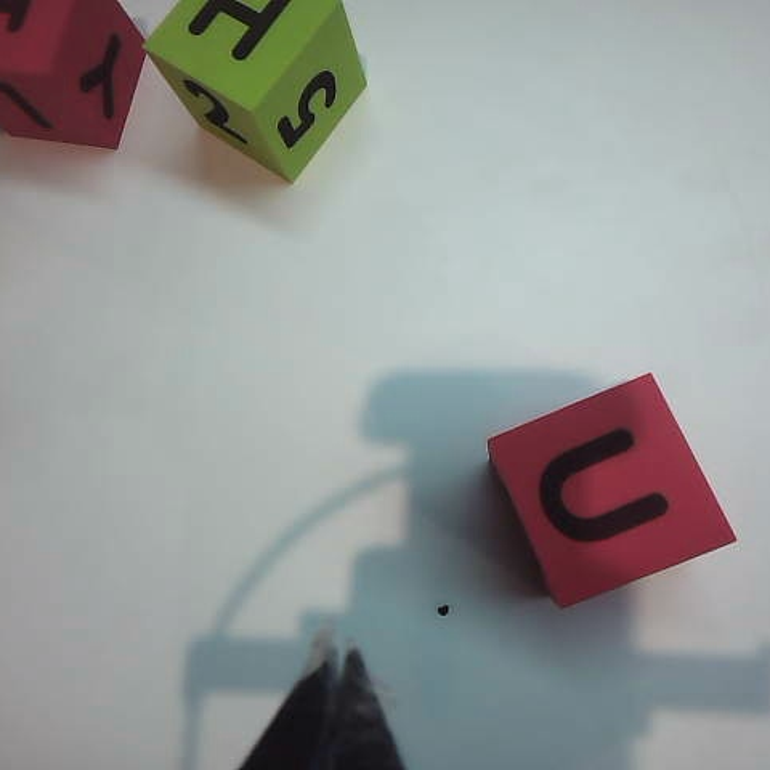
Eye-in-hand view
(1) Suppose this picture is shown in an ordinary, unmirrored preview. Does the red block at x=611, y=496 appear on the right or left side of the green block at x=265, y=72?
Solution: right
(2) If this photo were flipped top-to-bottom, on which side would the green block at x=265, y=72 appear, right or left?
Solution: left
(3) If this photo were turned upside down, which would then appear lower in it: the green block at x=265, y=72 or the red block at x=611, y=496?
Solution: the green block
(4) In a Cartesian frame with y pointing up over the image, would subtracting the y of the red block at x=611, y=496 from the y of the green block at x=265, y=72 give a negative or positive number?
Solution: positive
